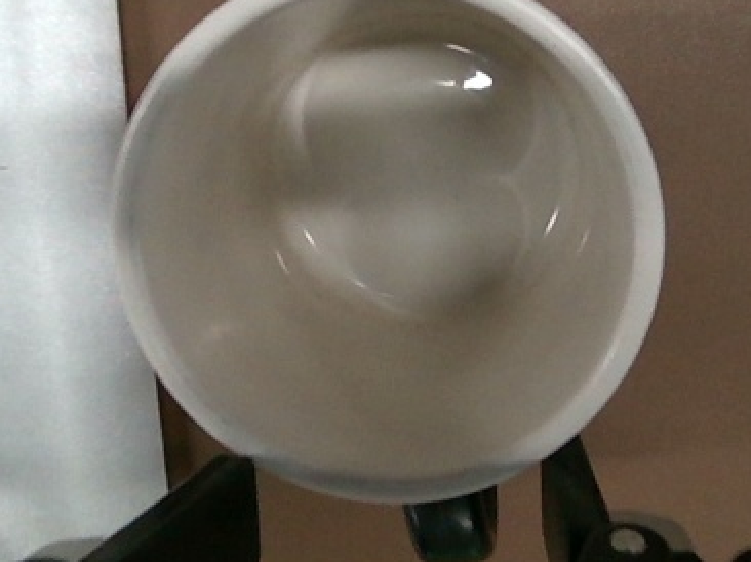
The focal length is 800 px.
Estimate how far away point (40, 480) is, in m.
0.239
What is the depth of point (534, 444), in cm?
13.6
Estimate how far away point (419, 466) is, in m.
0.141
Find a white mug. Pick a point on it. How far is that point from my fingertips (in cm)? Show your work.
Where the fingertips would meet: pixel (395, 464), depth ≈ 16.4 cm
White mug: pixel (390, 197), depth ≈ 20.5 cm
Ahead = object depth - fingertip depth = 20.5 - 16.4 = 4.1 cm
Right of the fingertips ≈ -0.4 cm
Down from the fingertips ≈ -5.4 cm
Straight-line distance = √(ahead² + right² + down²) = √(4.1² + (-0.4)² + (-5.4)²) = 6.8 cm
